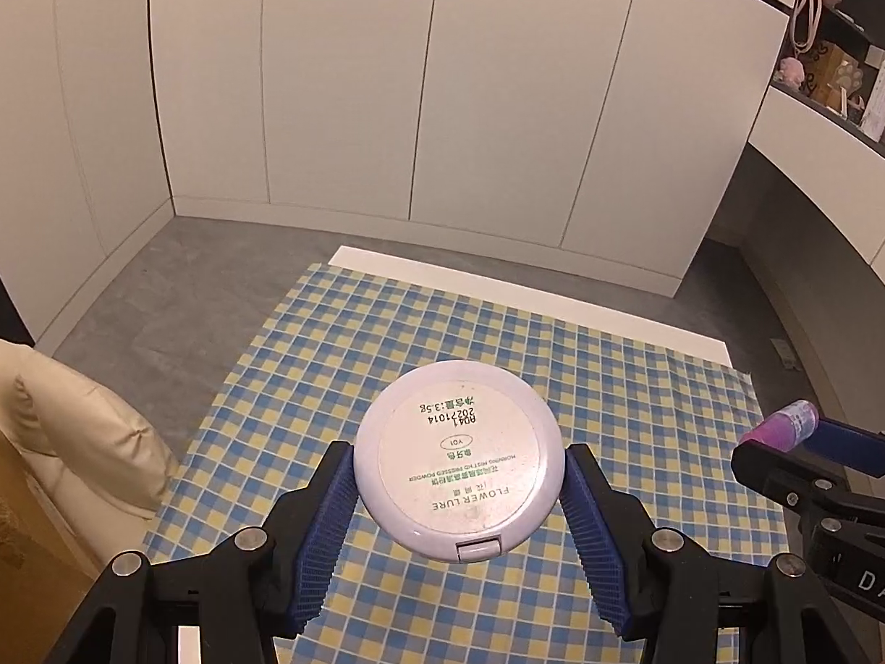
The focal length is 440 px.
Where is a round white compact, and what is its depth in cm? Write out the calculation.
Pixel: (456, 451)
Opposite edges: (387, 532), (531, 388)
Size in pixels = sqrt((531 - 387)^2 + (532 - 388)^2) = 204 px
True size ≈ 5.4 cm
Depth = focal length * true size / size in pixels = 440 * 5.4 / 204 = 11.6 cm
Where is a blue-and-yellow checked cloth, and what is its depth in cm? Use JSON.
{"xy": [504, 637], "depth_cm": 27.2}
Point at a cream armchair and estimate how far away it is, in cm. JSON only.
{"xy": [90, 451], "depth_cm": 27.9}
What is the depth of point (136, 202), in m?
1.139
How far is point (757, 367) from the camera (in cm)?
123.9
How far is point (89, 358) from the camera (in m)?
0.899
